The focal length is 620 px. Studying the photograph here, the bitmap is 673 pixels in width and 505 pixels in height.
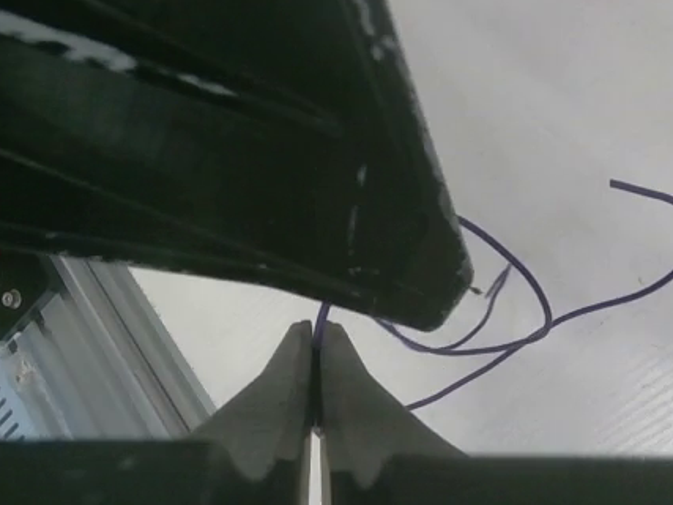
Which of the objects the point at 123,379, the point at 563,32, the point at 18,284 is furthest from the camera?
the point at 18,284

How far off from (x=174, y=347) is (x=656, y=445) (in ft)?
0.895

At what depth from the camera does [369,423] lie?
86mm

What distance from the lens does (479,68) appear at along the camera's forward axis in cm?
33.8

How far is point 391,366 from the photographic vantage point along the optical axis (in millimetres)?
332

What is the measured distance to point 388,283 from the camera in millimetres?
96

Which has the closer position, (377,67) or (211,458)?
(211,458)

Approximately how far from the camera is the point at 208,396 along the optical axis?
372mm

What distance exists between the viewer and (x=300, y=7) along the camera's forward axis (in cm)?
7.5

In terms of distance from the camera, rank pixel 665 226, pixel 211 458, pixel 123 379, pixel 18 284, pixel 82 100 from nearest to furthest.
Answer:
pixel 211 458 → pixel 82 100 → pixel 665 226 → pixel 123 379 → pixel 18 284

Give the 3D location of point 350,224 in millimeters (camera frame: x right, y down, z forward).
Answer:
(2, -4, 90)

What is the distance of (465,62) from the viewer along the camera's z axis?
13.43 inches

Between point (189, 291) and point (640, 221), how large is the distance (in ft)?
0.847

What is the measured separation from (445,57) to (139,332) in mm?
253

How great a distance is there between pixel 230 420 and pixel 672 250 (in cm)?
26.6

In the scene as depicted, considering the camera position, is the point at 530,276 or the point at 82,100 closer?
the point at 82,100

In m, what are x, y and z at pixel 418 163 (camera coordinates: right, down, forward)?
(0.011, -0.012, 0.087)

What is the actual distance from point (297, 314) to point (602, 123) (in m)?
0.191

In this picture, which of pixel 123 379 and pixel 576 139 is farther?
pixel 123 379

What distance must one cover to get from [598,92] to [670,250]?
8.6 cm

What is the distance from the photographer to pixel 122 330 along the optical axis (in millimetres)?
404

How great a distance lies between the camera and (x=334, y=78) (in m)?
0.079

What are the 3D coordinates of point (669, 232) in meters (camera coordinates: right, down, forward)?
(0.156, -0.009, 0.291)
